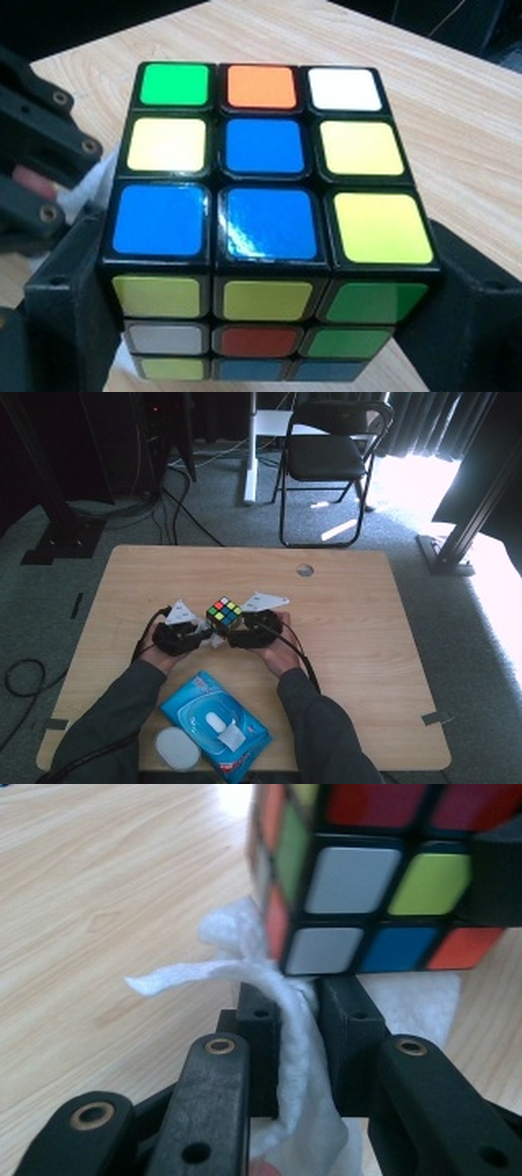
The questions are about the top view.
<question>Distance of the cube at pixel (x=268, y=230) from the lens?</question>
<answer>Measured from the camera, the cube at pixel (x=268, y=230) is 6.6 cm away.</answer>
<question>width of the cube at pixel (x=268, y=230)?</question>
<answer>The real-world width of the cube at pixel (x=268, y=230) is close to 4.8 cm.</answer>
